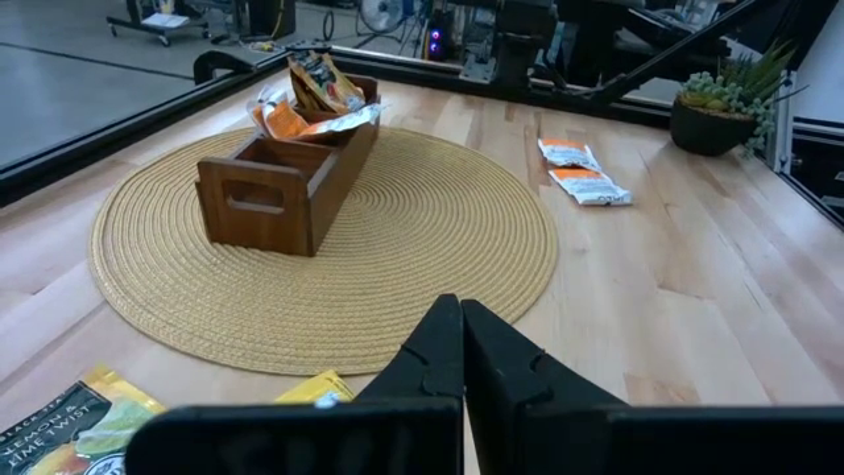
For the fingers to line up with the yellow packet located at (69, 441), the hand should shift 16.6 centimeters left.
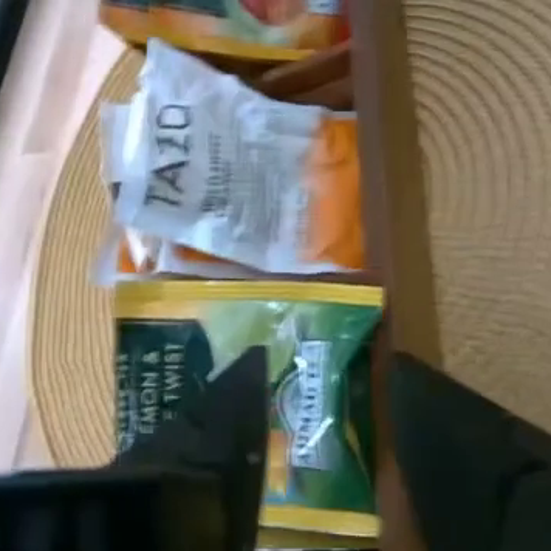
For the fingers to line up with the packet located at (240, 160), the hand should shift 2.5 centimeters left.
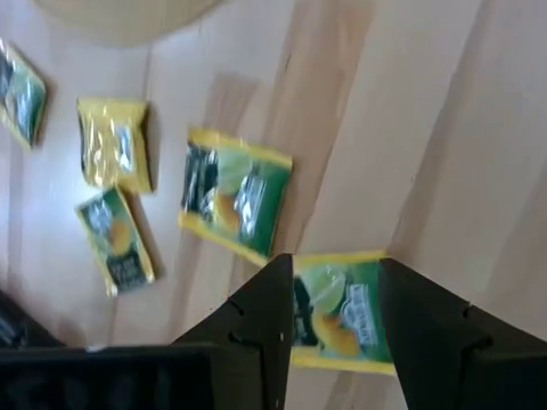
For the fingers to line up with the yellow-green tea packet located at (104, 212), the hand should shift 17.0 centimeters left.
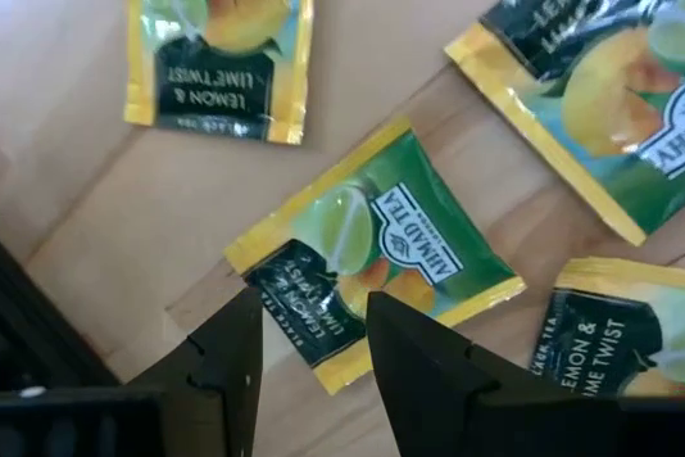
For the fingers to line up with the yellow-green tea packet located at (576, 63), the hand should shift 7.3 centimeters right.
